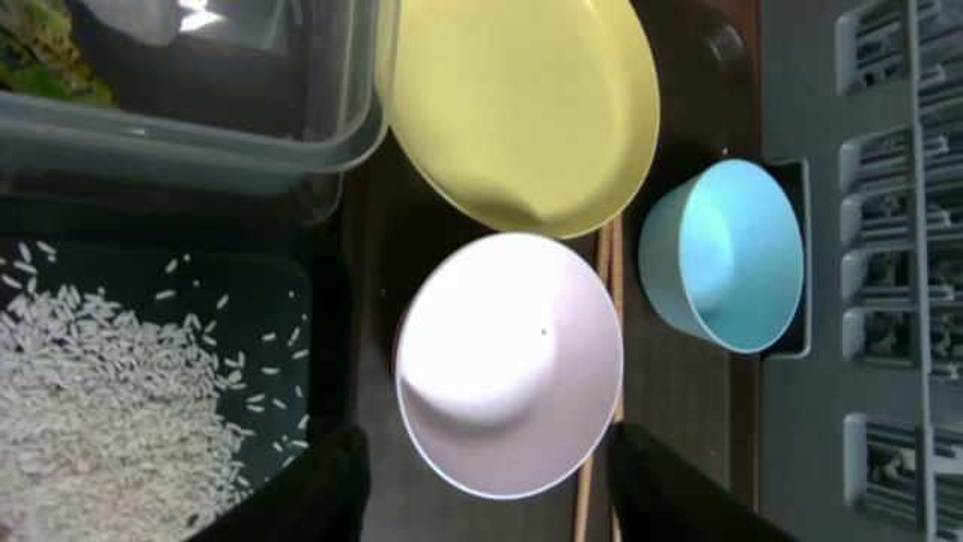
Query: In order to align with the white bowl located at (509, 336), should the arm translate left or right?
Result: right
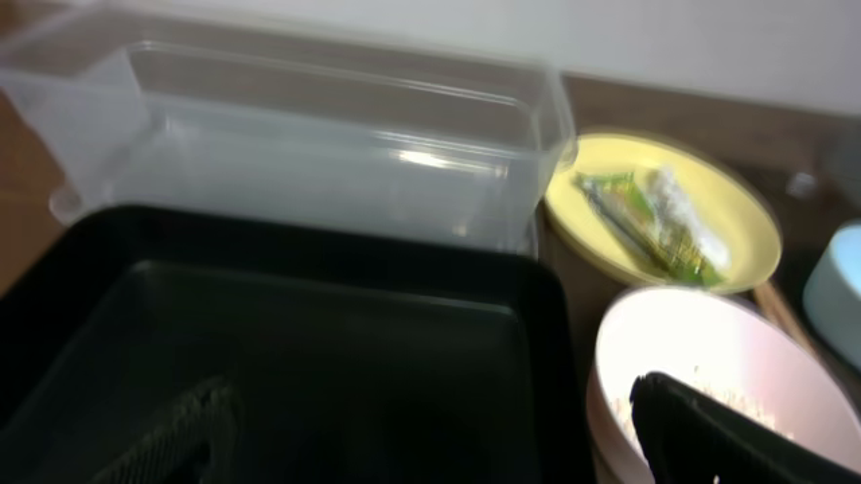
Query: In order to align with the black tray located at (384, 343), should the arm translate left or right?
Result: left
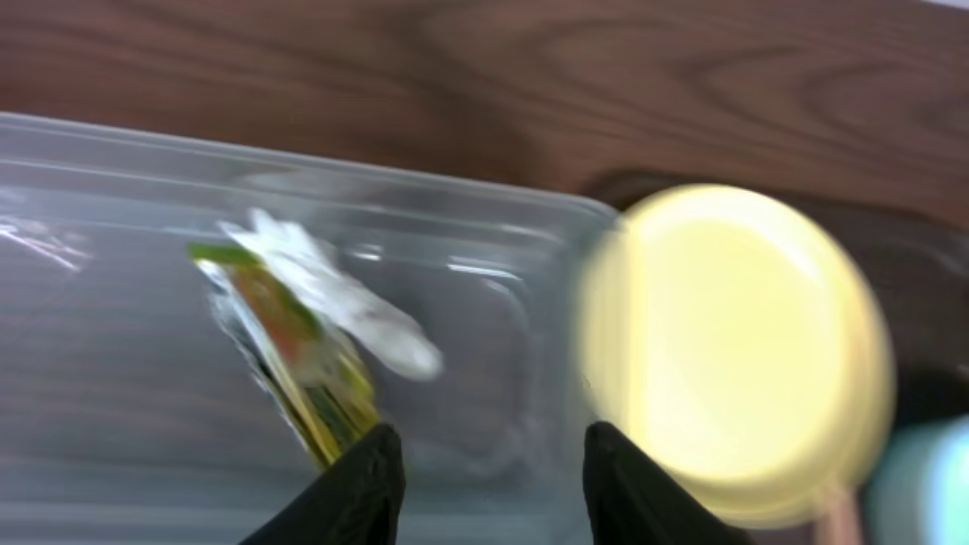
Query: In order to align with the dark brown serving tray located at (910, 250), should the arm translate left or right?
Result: right
